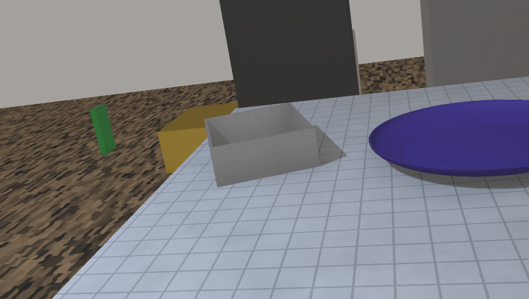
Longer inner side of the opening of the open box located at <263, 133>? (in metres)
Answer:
0.14 m
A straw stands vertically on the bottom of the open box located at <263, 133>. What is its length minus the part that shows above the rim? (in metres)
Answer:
0.05 m
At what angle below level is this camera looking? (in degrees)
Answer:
18 degrees
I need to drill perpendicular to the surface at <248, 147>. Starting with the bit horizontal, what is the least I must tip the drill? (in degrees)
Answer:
0 degrees
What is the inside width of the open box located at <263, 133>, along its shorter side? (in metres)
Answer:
0.12 m
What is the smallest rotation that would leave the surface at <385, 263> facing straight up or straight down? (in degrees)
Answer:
0 degrees
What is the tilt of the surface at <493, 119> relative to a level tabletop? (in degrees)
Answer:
18 degrees
